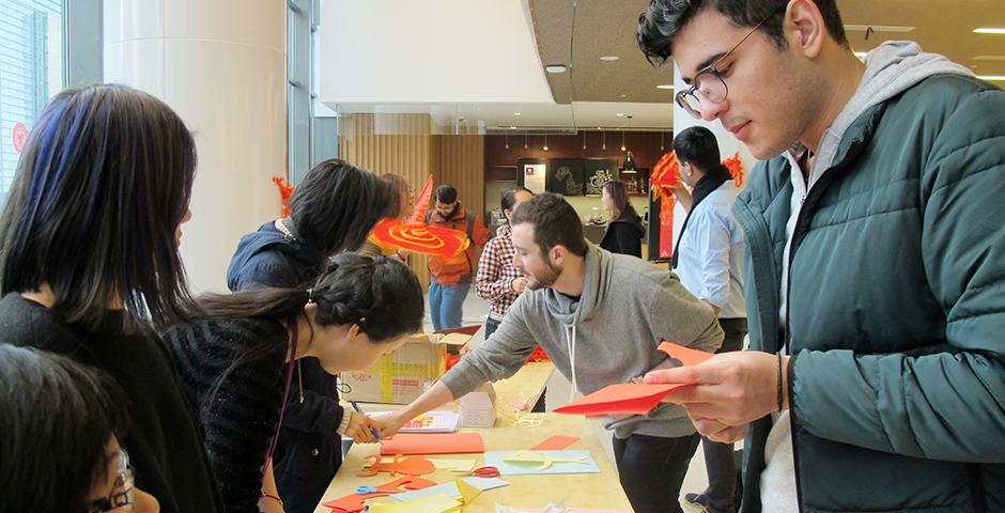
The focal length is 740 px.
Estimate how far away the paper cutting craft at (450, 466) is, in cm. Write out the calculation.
Edges: (429, 459), (476, 460)
True span: about 15.0 cm
Apparent span = sqrt((476 - 429)^2 + (460 - 459)^2) = 47 px
Distance = focal length * true span / apparent span = 740 * 15.0 / 47 = 236.2 cm
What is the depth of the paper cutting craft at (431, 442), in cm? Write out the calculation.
Edges: (379, 445), (484, 442)
True span: about 35.2 cm
Apparent span = sqrt((484 - 379)^2 + (445 - 442)^2) = 105 px
Distance = focal length * true span / apparent span = 740 * 35.2 / 105 = 248.1 cm
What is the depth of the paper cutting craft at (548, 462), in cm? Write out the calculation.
Edges: (484, 463), (595, 461)
True span: about 35.0 cm
Apparent span = sqrt((595 - 484)^2 + (463 - 461)^2) = 111 px
Distance = focal length * true span / apparent span = 740 * 35.0 / 111 = 233.3 cm
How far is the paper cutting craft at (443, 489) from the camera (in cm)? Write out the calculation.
Edges: (395, 501), (501, 478)
True span: about 31.1 cm
Apparent span = sqrt((501 - 395)^2 + (501 - 478)^2) = 108 px
Distance = focal length * true span / apparent span = 740 * 31.1 / 108 = 213.1 cm
